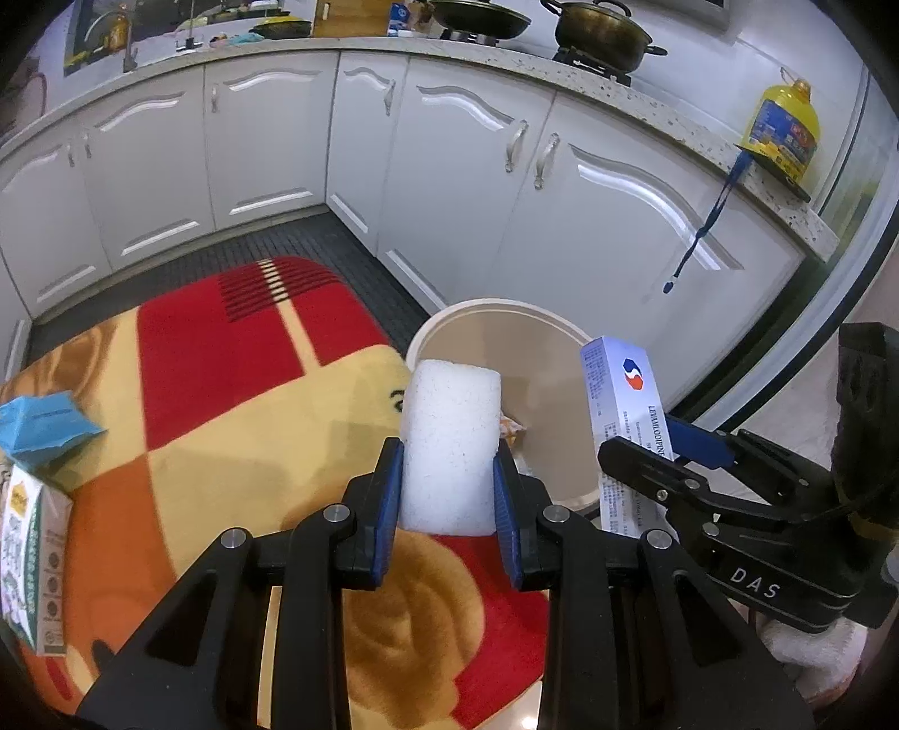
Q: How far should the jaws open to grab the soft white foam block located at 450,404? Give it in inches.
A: 1.2 in or so.
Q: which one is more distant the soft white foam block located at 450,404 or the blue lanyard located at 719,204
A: Farther: the blue lanyard
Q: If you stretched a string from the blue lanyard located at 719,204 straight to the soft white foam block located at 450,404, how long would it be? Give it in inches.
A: Roughly 16.8 in in a straight line.
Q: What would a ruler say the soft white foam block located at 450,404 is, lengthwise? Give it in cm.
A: Estimated 5.6 cm.
